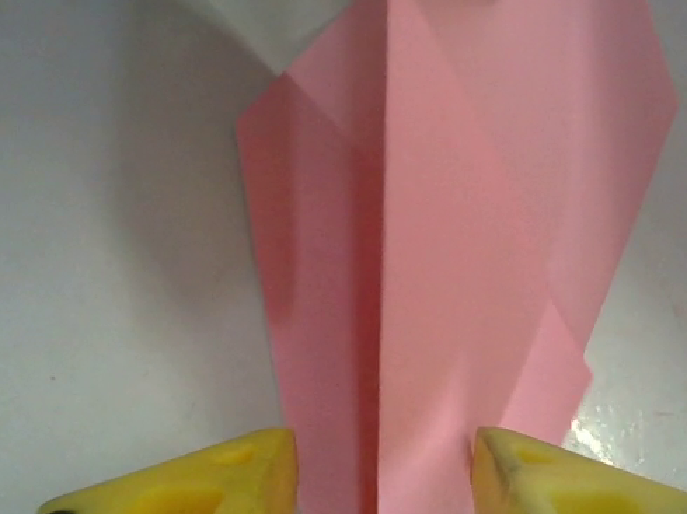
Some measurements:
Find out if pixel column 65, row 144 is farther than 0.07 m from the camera yes
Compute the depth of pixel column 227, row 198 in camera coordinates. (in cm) roughly 12.4 cm
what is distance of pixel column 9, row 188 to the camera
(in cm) roughly 11.4 cm
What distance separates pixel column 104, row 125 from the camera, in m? roughly 0.123 m
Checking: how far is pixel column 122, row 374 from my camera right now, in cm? roughly 10.6 cm
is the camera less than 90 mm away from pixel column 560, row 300 no
